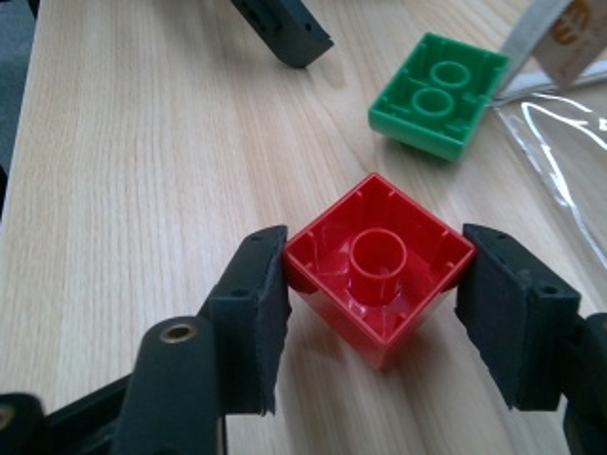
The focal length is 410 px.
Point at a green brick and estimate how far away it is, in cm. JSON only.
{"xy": [427, 109], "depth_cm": 13.8}
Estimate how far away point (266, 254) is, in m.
0.081
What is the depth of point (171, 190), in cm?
14.2
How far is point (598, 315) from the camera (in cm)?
6.7
